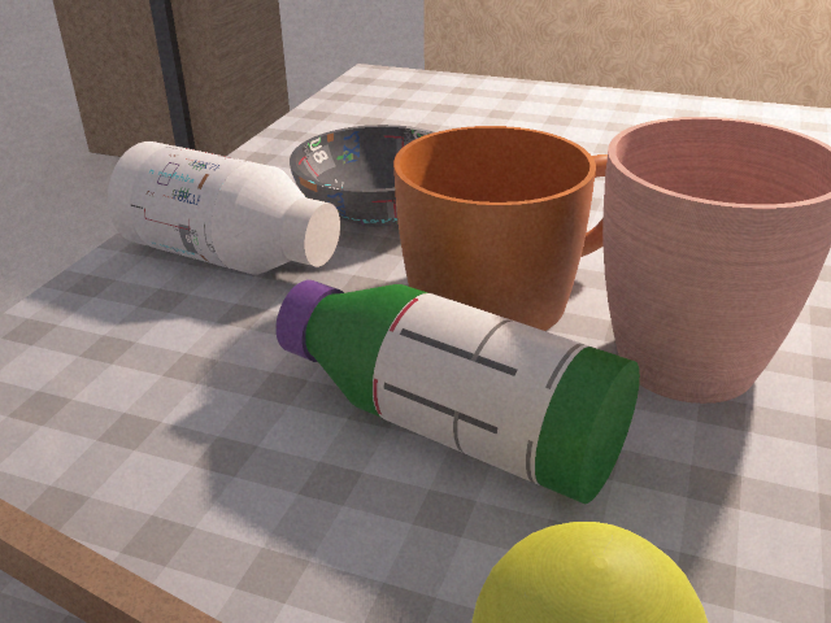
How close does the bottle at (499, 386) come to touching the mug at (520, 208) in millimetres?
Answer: 21
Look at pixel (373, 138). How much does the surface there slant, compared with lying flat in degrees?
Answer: 75
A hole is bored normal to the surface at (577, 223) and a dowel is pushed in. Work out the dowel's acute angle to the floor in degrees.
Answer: 3
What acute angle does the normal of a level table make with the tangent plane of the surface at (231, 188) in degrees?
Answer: 57
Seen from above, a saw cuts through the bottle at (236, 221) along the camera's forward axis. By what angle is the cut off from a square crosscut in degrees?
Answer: 27
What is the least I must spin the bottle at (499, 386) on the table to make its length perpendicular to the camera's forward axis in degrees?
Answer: 33
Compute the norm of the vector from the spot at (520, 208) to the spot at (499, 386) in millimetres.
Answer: 82
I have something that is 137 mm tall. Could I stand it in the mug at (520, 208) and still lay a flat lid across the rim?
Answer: nope
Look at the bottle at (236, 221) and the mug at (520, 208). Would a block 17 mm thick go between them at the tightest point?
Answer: yep
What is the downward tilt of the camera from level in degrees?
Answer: 33
